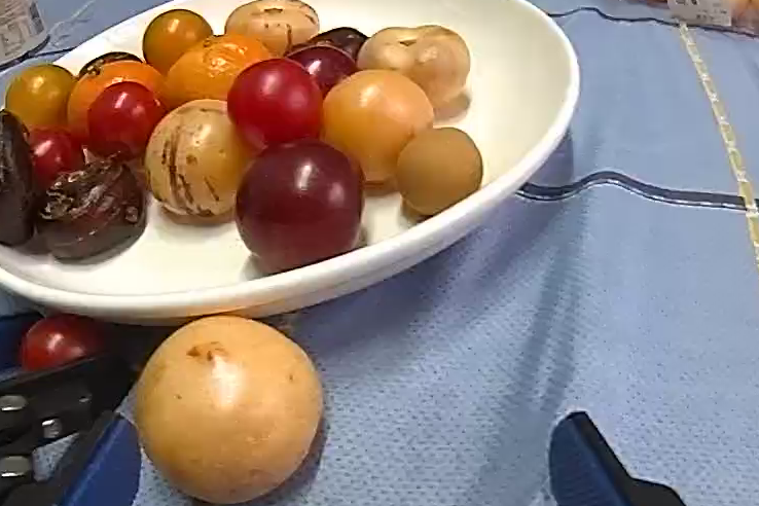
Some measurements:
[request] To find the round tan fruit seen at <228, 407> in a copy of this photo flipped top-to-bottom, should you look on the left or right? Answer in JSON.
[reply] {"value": "left"}
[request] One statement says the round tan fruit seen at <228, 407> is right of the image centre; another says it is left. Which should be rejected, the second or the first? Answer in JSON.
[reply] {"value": "the first"}
